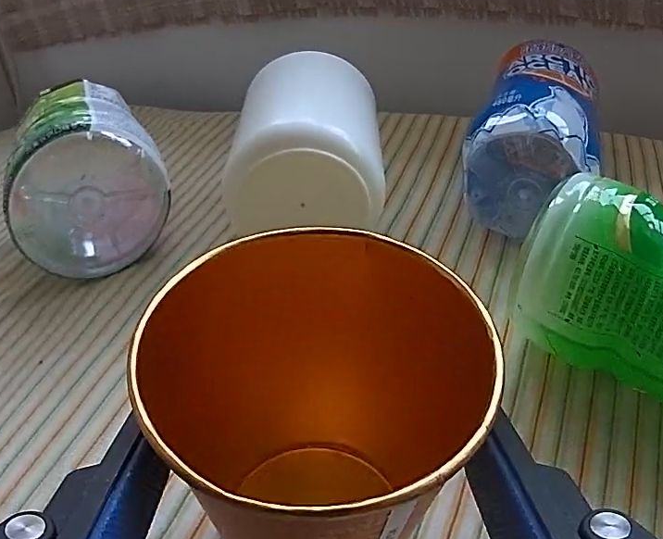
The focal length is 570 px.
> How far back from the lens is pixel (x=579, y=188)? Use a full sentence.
Pixel (x=579, y=188) lies at roughly 16.7 cm from the camera.
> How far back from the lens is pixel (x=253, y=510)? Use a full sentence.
Pixel (x=253, y=510) lies at roughly 7.8 cm from the camera.
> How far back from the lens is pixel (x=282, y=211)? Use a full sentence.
Pixel (x=282, y=211) lies at roughly 23.2 cm from the camera.
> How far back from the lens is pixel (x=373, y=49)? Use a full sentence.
Pixel (x=373, y=49) lies at roughly 38.9 cm from the camera.
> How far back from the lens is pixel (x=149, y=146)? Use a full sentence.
Pixel (x=149, y=146) lies at roughly 24.6 cm from the camera.
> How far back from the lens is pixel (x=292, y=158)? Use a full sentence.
Pixel (x=292, y=158) lies at roughly 21.6 cm from the camera.
